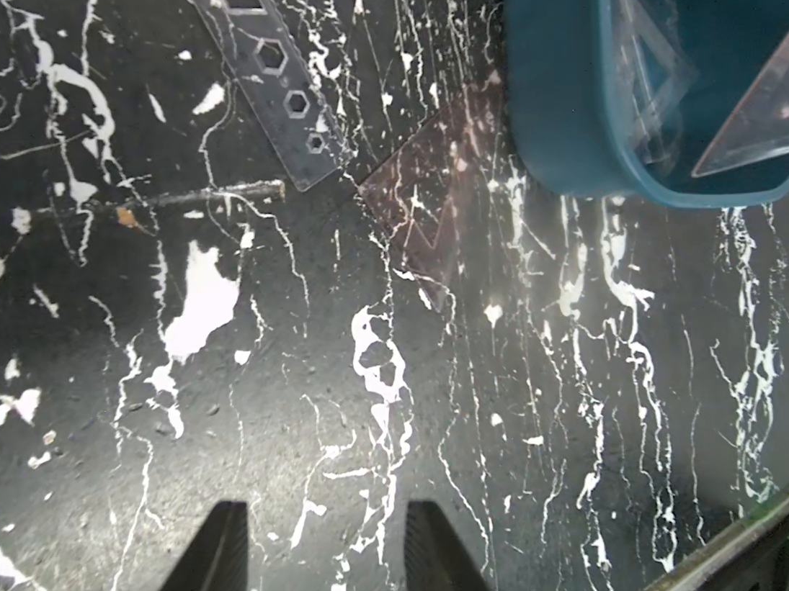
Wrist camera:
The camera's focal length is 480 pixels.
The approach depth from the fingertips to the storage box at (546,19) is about 17.3 centimetres.
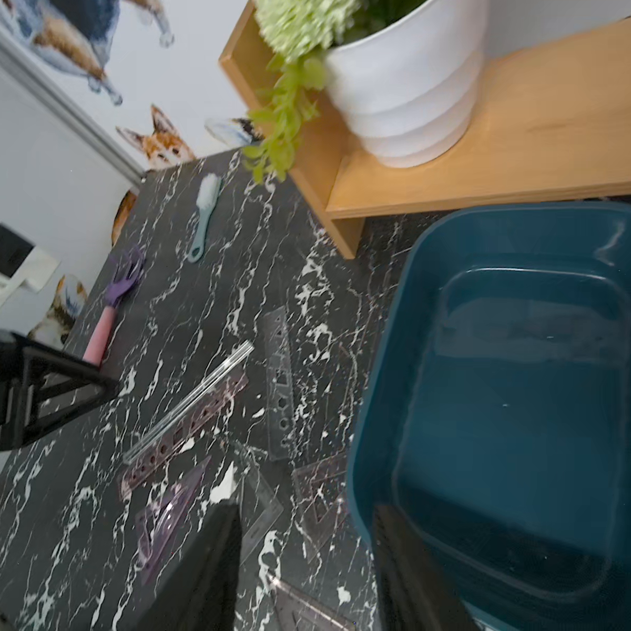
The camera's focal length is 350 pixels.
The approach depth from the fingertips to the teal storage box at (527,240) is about 21.5 centimetres.
